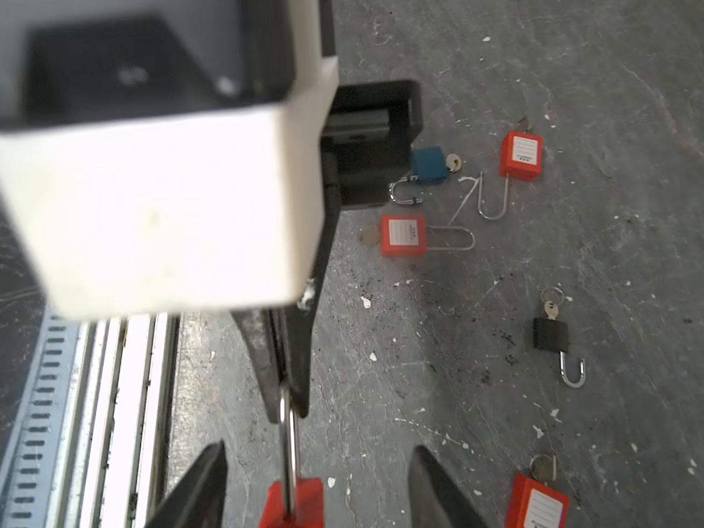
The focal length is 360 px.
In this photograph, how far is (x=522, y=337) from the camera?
392mm

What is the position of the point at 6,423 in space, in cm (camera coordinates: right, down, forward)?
(-32.5, 14.1, 31.2)

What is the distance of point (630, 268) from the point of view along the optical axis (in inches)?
16.82

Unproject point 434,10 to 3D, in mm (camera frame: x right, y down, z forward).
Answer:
(111, -330, 509)

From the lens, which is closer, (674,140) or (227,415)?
(227,415)

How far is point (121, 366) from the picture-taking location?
13.52 inches

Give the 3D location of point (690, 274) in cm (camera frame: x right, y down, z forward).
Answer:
(36.4, 1.0, 43.2)

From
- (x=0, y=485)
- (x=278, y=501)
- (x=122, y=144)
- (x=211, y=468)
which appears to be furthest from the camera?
(x=0, y=485)

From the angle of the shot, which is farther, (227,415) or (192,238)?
(227,415)

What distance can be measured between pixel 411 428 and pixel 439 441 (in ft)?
0.092

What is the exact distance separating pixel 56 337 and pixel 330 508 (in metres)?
0.309

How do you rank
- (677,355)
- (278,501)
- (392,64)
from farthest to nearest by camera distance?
(392,64), (677,355), (278,501)

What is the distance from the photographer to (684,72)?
0.514m

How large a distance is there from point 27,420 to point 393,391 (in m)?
0.349

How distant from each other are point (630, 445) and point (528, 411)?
9.8 centimetres

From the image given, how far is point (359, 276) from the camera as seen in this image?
1.284ft

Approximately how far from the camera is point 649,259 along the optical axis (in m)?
0.433

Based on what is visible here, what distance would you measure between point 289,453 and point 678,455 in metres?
0.428

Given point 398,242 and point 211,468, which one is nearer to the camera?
point 211,468

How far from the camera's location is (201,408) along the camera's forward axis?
33.8 cm

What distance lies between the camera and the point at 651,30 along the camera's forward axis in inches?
20.94

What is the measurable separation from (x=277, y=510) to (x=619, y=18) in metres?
0.692

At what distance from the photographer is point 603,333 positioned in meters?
0.403
